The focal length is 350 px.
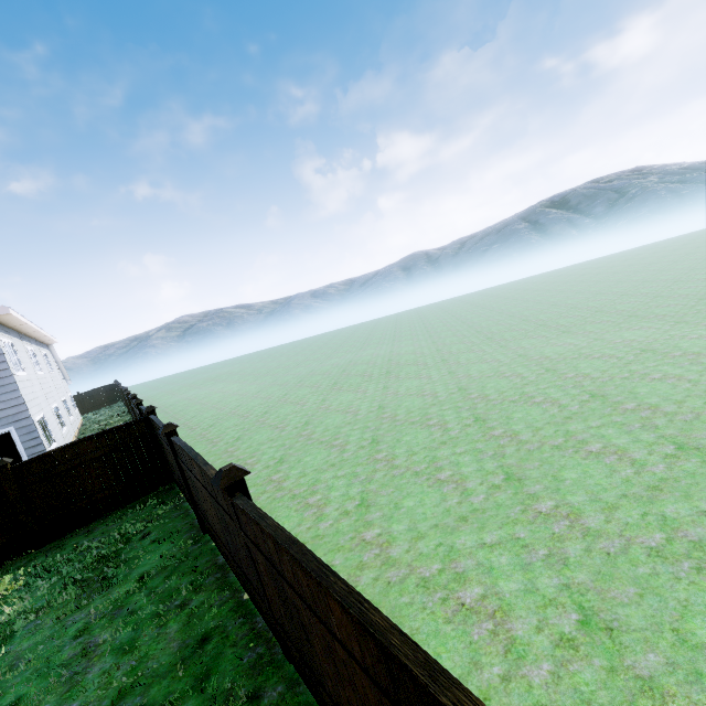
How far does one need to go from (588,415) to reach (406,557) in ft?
16.0

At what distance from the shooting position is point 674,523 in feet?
13.5

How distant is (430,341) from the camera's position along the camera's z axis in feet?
69.6

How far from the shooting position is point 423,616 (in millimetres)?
3879

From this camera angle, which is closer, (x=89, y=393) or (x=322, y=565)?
(x=322, y=565)

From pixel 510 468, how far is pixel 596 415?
242cm

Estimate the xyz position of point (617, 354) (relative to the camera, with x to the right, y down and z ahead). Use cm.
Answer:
(757, 5, 1012)

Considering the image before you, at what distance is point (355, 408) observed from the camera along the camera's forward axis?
467 inches

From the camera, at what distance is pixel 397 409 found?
1057cm

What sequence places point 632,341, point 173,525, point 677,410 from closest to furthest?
point 677,410, point 173,525, point 632,341

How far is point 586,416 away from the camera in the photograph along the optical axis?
7.06m

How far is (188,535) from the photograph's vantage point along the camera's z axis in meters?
6.90

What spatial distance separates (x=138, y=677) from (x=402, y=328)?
29.2 meters

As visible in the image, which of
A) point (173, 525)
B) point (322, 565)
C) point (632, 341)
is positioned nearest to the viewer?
point (322, 565)

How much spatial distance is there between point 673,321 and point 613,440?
937cm

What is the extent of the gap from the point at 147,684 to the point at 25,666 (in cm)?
222

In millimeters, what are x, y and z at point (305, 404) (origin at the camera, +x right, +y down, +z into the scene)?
(-1945, 2079, 14305)

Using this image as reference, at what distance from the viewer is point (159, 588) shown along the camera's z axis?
559 cm

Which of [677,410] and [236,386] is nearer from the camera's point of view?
[677,410]

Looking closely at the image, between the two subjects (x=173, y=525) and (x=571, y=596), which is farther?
(x=173, y=525)

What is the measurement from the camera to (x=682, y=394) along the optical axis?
6.89 metres

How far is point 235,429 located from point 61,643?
8498mm

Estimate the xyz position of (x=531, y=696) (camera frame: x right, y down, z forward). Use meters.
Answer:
(1.47, 2.84, 2.92)
